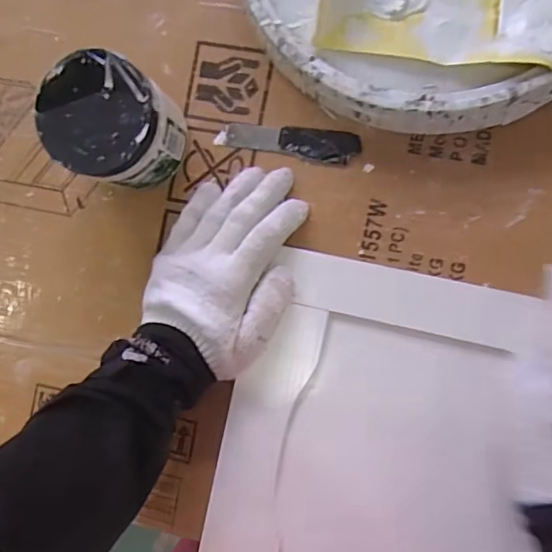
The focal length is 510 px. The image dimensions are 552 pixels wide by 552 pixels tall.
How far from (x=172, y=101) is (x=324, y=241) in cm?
16.0

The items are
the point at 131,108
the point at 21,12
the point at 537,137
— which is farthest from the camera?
the point at 21,12

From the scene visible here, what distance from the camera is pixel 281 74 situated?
1.268 feet

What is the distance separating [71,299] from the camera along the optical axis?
42.0cm

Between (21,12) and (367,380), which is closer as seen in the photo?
(367,380)

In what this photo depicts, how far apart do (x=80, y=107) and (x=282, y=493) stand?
1.012 ft

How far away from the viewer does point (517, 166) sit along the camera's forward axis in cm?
36.6

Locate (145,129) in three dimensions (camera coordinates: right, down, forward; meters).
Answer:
(-0.085, -0.095, 0.328)

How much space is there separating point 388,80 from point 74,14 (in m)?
0.258

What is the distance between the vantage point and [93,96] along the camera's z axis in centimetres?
33.3

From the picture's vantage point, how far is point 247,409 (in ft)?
1.258

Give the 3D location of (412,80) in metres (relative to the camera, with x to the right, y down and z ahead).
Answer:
(0.095, -0.137, 0.353)

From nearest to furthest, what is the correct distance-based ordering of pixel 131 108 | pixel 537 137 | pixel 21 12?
pixel 131 108
pixel 537 137
pixel 21 12

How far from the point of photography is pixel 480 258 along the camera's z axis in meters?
0.369

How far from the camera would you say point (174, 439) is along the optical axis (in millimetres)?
400

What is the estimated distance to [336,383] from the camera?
37.8cm

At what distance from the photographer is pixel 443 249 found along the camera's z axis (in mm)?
374

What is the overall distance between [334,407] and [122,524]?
0.163m

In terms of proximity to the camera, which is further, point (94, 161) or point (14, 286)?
point (14, 286)

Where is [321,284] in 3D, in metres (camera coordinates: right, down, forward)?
(0.034, 0.006, 0.378)

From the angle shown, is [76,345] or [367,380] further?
[76,345]

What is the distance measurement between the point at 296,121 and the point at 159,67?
0.117m

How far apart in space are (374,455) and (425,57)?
0.284 m
